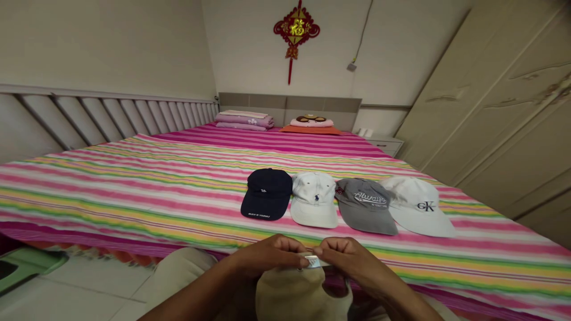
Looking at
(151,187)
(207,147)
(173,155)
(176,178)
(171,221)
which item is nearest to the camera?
(171,221)

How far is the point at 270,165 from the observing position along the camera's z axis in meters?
0.777

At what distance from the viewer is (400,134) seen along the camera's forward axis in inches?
79.40

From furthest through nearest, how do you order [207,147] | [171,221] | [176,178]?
1. [207,147]
2. [176,178]
3. [171,221]

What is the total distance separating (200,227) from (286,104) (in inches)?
81.59

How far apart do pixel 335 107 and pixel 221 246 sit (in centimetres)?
225.9

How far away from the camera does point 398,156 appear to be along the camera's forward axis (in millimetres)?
2104

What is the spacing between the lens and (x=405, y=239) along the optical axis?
1.293ft

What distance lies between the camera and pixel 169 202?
46.9cm

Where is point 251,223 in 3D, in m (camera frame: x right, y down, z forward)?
(-0.083, 0.239, 0.412)

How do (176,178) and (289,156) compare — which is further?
(289,156)

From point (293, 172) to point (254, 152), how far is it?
15.08 inches

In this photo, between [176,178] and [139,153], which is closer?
[176,178]

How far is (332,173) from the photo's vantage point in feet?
2.362

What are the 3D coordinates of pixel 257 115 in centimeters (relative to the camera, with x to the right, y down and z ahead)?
(-26.5, -76.3, 173.4)

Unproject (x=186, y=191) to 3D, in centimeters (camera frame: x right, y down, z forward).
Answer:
(-34.6, 14.4, 52.6)

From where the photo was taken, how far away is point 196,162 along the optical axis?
76.1cm

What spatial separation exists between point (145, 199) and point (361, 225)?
0.700 metres

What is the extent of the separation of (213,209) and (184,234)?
10.5 centimetres

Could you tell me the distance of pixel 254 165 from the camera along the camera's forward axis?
2.504ft

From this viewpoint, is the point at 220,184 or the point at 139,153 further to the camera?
the point at 139,153

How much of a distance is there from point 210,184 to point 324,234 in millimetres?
472

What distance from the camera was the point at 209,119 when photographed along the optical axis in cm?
199.1
